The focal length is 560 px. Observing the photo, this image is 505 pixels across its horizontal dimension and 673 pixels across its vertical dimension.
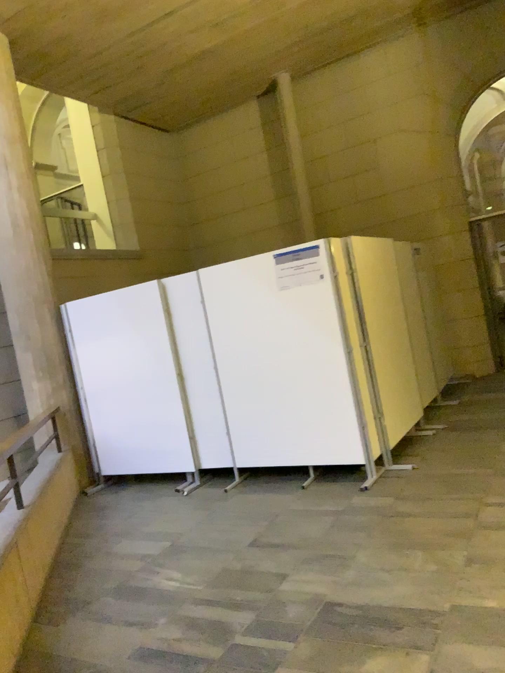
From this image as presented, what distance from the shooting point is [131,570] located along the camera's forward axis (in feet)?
11.6

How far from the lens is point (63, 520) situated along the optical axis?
447cm

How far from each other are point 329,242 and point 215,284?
1.04 metres

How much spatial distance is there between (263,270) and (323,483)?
1.79 metres

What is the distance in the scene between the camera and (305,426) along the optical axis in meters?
4.62

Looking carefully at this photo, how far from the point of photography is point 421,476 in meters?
4.25

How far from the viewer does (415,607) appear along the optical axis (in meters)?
2.56

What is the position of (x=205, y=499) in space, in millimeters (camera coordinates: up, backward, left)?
(-1411, -4652, 382)

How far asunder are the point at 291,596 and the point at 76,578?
4.95ft

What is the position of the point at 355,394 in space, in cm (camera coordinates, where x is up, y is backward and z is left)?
(-51, -441, -81)

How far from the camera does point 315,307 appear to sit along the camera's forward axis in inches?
175

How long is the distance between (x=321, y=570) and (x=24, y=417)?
2.47m

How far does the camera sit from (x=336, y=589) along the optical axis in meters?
2.85

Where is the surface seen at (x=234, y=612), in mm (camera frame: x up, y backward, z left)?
(-1422, -2818, 86)

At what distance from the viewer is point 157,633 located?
2.76 m

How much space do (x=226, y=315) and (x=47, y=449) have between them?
1.81m

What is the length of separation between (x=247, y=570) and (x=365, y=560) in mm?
680

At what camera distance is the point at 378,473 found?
4469 mm
